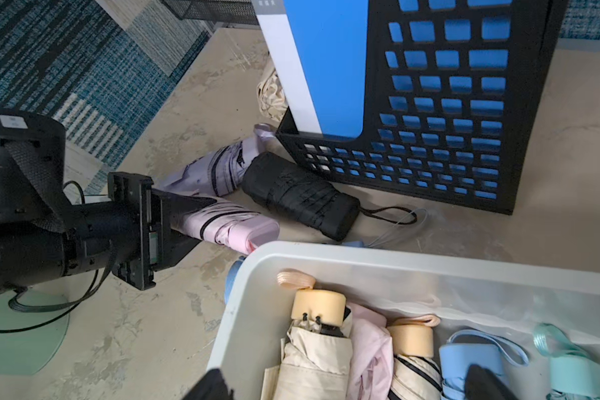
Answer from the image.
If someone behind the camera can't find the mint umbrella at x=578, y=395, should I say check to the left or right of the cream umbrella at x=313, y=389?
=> right
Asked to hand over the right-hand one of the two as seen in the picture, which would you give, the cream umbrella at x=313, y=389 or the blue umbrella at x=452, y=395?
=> the blue umbrella
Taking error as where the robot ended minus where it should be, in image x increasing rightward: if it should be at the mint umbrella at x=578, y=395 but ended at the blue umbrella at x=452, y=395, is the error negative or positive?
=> negative
